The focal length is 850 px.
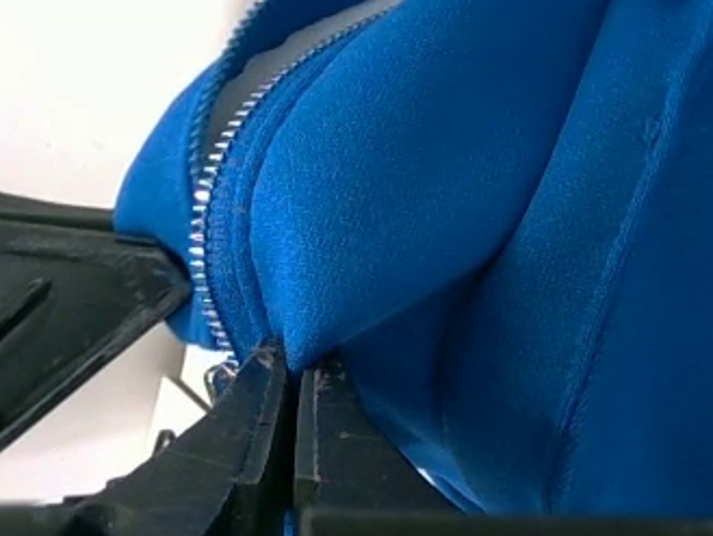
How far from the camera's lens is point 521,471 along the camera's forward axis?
143 mm

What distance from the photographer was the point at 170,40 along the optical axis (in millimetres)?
788

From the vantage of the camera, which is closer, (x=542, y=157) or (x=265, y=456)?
(x=265, y=456)

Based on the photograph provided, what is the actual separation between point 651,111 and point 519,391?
54 millimetres

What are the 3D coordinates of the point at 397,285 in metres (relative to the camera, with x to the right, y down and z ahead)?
(0.007, 0.003, 0.137)

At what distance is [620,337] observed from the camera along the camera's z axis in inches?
5.69

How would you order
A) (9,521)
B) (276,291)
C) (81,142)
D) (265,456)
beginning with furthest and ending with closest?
(81,142) > (276,291) > (265,456) > (9,521)

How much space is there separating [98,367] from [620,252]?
121 mm

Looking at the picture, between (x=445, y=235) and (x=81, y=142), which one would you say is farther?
(x=81, y=142)

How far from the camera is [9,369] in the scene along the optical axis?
20.4 centimetres

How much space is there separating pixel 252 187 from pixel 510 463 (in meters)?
0.06

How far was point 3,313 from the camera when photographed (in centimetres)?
19.7

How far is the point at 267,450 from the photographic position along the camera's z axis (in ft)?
0.31

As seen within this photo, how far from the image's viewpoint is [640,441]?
147mm

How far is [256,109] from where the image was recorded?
0.16 m

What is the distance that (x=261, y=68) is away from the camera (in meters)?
0.17

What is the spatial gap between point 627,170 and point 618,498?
56 mm

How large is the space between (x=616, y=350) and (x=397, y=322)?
37mm

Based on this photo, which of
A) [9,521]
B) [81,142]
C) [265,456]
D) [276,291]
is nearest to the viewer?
[9,521]

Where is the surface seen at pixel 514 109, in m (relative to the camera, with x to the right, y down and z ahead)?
(0.028, -0.028, 0.150)

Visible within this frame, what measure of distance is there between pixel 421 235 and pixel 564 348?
0.099 ft

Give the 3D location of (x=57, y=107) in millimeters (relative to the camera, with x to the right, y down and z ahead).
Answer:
(-269, -144, 752)

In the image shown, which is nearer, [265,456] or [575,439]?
[265,456]
